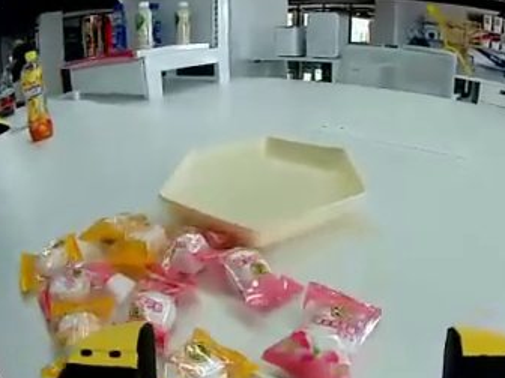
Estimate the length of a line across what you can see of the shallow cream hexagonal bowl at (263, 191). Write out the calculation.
Real span ≈ 19.0 cm
Edges: (169, 208), (357, 175)
Span in the image = √((357 − 169)² + (208 − 175)²) = 191 px
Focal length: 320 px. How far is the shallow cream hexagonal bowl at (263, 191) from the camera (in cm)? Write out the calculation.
Distance from the camera = focal length × real span / span in the image = 320 × 19.0 / 191 = 31.8 cm
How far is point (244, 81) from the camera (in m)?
1.233
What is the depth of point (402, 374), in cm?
15.0
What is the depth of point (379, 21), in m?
5.897
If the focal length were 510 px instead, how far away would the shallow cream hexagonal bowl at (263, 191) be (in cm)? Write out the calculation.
Distance from the camera = focal length × real span / span in the image = 510 × 19.0 / 191 = 50.7 cm
